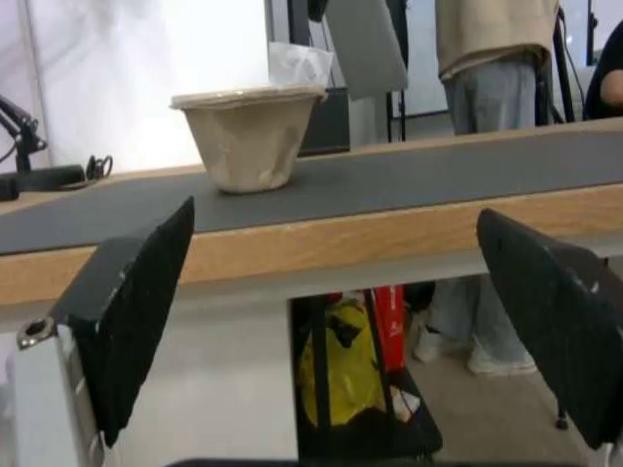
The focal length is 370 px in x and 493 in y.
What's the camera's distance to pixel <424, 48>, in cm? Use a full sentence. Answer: Relative to the camera, pixel <424, 48> sits at a depth of 283.2 cm.
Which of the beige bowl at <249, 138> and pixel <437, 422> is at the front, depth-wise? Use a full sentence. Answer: Of the beige bowl at <249, 138> and pixel <437, 422>, nearest the camera position is the beige bowl at <249, 138>.
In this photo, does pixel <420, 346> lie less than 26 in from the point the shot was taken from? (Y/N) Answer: N
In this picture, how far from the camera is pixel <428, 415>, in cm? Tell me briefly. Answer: The camera is separated from pixel <428, 415> by 121.6 cm.
